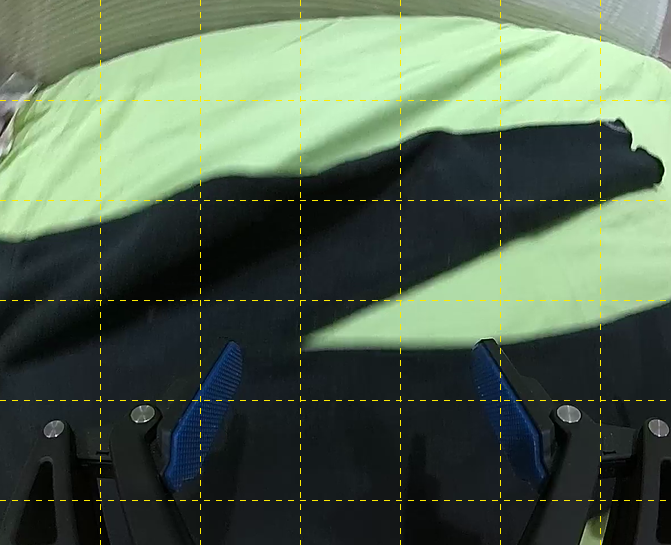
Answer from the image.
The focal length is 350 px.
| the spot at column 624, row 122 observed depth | 276 mm. |
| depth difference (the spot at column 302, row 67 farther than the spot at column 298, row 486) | 187 mm. |
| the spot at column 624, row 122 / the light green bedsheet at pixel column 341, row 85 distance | 341 mm. |
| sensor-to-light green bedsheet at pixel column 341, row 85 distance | 319 mm. |
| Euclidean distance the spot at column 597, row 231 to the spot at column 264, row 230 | 251 mm. |
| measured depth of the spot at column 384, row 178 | 240 mm. |
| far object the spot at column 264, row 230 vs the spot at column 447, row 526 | The spot at column 264, row 230. |
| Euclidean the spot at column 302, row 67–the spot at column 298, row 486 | 380 mm. |
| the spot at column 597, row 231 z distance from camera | 218 mm. |
